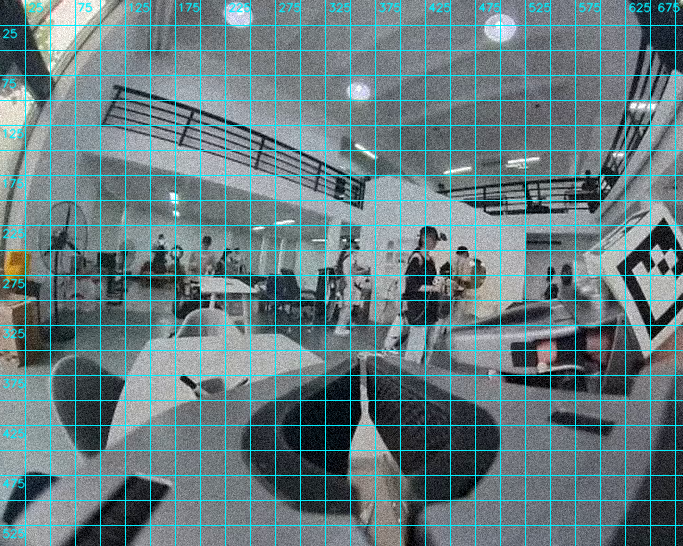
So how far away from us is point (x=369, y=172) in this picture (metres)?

6.84 m

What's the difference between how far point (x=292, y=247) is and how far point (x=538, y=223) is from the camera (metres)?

4.28 m

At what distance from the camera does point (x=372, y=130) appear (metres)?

5.21 m

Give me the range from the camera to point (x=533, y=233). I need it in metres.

3.29 m

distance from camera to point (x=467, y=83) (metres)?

3.18 m

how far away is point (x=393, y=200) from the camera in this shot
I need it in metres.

4.55 m

